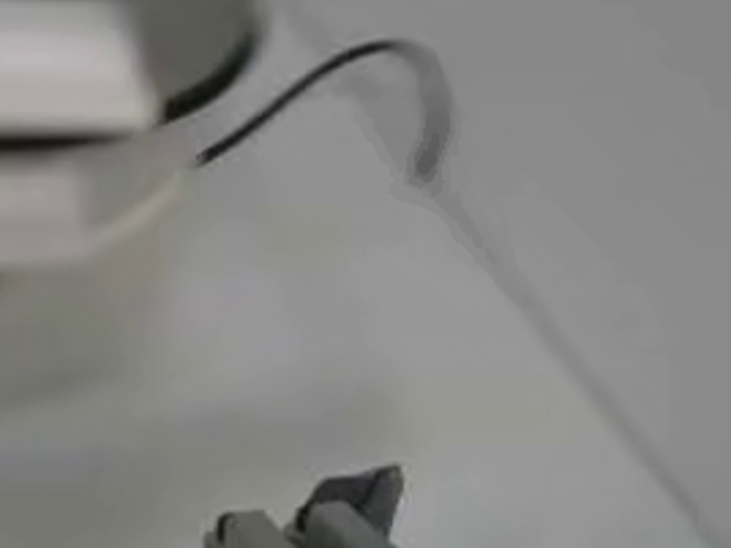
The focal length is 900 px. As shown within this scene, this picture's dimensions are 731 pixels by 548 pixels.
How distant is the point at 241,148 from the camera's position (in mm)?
500

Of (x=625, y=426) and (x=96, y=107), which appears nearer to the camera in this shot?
(x=96, y=107)

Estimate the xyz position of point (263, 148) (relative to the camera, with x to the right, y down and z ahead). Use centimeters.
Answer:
(-5.3, -6.8, 50.6)

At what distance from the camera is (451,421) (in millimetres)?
435

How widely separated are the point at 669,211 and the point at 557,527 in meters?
0.22

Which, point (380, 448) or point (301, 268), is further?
point (301, 268)

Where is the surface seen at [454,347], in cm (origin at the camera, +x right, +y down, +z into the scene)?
(4.7, 3.8, 46.3)

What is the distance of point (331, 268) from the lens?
47.0cm

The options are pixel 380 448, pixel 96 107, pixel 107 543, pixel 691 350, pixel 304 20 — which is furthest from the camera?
pixel 304 20

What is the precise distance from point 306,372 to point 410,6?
0.28 m

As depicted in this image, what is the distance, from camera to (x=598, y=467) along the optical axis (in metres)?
0.45

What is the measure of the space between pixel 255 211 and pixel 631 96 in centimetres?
24.8

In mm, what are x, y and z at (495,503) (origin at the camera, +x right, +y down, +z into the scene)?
(61, 107, 415)

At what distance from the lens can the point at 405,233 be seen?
50.2 cm

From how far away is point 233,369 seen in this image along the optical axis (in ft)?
1.36

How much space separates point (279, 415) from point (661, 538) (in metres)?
0.20

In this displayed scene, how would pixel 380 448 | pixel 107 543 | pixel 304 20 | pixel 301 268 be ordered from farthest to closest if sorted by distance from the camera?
pixel 304 20 → pixel 301 268 → pixel 380 448 → pixel 107 543

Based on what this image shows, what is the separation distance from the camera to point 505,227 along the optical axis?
53.3 centimetres

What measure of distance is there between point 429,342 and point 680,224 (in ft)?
0.60

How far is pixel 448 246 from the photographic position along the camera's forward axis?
1.665 ft

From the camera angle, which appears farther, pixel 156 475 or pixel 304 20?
pixel 304 20

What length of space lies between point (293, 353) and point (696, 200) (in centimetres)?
25.9

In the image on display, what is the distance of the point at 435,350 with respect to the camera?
1.502 ft
